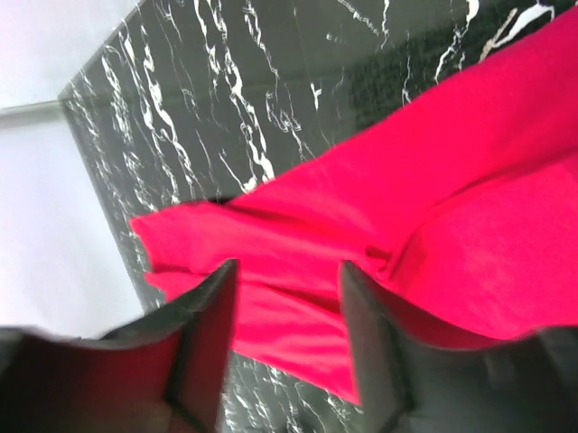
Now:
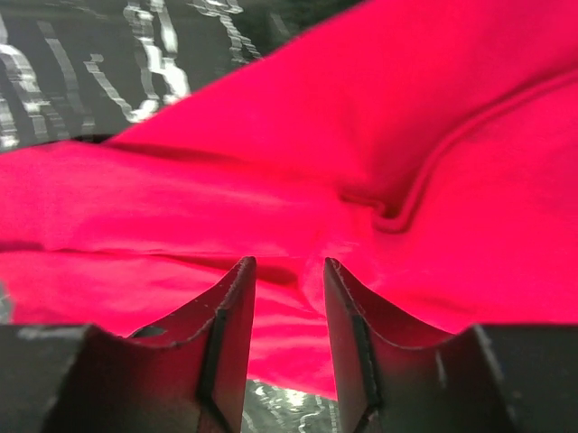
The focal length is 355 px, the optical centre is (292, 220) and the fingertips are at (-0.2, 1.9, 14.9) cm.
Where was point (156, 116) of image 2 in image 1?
[257, 190]
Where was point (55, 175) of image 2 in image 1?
[199, 224]
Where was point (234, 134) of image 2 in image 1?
[301, 206]
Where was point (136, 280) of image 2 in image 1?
[245, 300]
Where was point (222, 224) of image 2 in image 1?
[295, 264]
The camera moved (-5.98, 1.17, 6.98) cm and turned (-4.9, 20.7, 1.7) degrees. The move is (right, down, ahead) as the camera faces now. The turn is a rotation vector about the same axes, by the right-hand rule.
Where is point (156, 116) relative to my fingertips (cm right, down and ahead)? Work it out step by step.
Match in image 1: (257, 190)
Lens distortion: small
Without the rotation = (257, 190) rotated by (4.9, -20.7, -1.7) degrees = (113, 157)
Disparity in x = 113 - 156 = -43 px
Pixels from centre = 113 - 292 = -179 px
Depth = (focal length * move right - pixels from centre * move ahead) / disparity = (355 * (-5.98) - (-179) * 6.98) / (-43) = (-2122.9 - (-1249.42)) / (-43) = -873.48 / (-43) = 20.3 cm
Right of the camera = (x - centre x) * depth / focal length = (156 - 292) * 20.3 / 355 = -7.8 cm
Down from the camera = (y - centre y) * depth / focal length = (116 - 220) * 20.3 / 355 = -5.9 cm
From the fingertips = (right, down, depth) - fingertips = (-7.8, -5.9, 20.3) - (-0.2, 1.9, 14.9) = (-7.6, -7.8, 5.4) cm
Is that point where the fingertips would close? no
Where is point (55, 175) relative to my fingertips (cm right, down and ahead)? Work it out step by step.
Match in image 1: (199, 224)
Lens distortion: small, but the point shifts too little to triangulate reliably
Depth ~ 26.7 cm
Right of the camera ~ -18.1 cm
Down from the camera ~ -3.4 cm
From the fingertips = (right, down, depth) - fingertips = (-18.1, -3.4, 26.7) - (-0.2, 1.9, 14.9) = (-17.9, -5.3, 11.8) cm
Is that point where the fingertips would close? no
